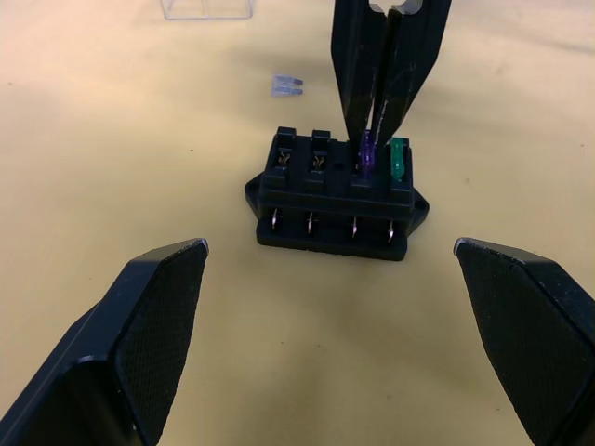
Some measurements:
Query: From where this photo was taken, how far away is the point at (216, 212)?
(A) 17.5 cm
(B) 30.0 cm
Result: A
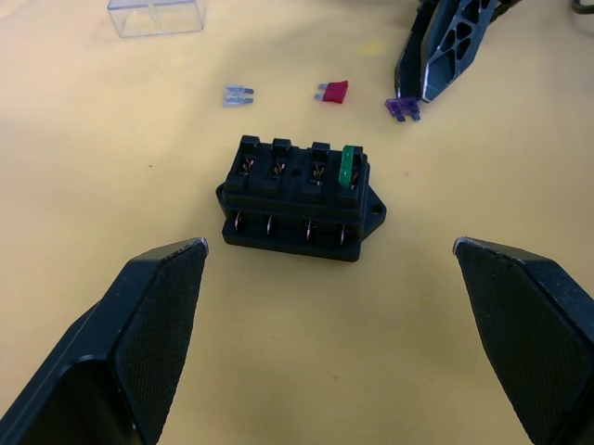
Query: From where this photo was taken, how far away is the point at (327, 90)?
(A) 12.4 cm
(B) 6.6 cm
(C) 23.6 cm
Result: C
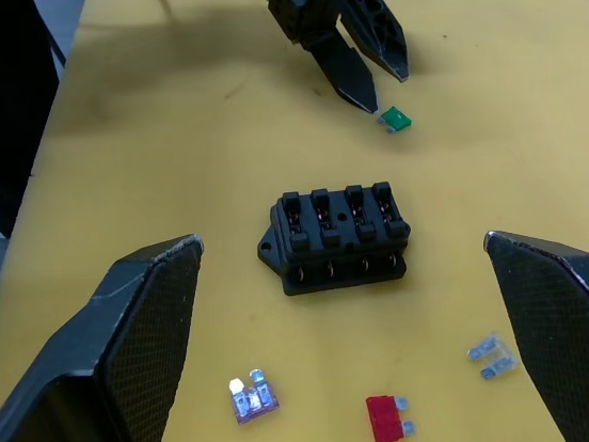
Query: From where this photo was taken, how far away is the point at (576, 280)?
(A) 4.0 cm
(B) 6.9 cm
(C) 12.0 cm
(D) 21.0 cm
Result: B
